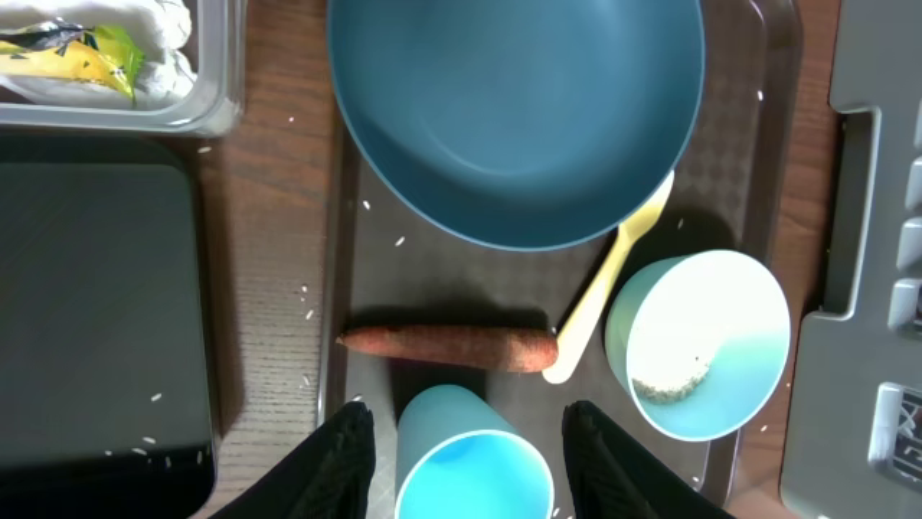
Which one's nearer to the gripper jaws — the pale yellow spoon or the white-and-light-blue bowl at pixel (706, 294)? Return JSON. -> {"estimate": "pale yellow spoon"}
What is the distance that the fingertips are from the orange carrot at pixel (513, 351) (cm)? Return JSON. -> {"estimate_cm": 18.3}
